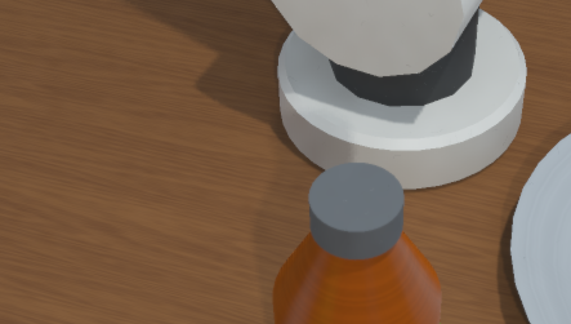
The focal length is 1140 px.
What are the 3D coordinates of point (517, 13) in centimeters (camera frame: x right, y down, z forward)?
(13.9, -8.9, 67.6)

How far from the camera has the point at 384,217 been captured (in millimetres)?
351

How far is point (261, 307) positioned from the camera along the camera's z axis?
20.84 inches

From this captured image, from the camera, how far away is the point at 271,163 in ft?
1.954

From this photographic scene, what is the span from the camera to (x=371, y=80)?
0.564 m

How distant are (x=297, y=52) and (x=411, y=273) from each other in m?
0.252

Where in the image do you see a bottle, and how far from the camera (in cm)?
(357, 307), 36.6 cm

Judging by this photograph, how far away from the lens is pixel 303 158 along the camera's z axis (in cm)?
59.7

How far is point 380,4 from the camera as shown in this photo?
19.93 inches

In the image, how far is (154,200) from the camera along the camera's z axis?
0.581m

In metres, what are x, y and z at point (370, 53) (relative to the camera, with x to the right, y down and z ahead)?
(0.040, -0.051, 0.529)

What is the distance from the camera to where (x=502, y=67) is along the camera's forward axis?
0.588m
